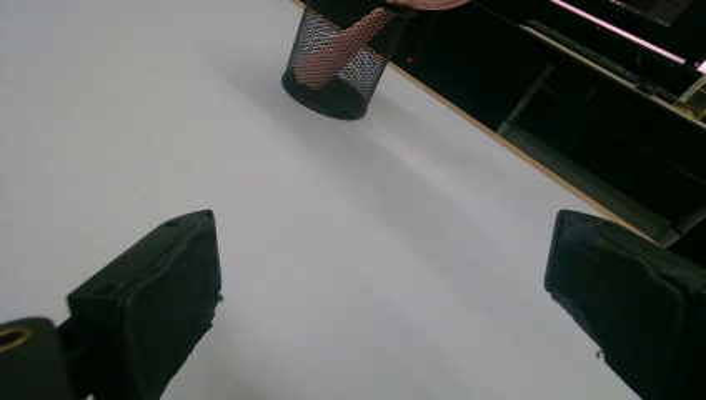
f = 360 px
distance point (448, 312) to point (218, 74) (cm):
24.6
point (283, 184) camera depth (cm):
22.1
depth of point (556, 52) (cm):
96.0
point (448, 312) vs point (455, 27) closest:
point (448, 312)
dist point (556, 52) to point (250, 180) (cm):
103.7
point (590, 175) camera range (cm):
151.2
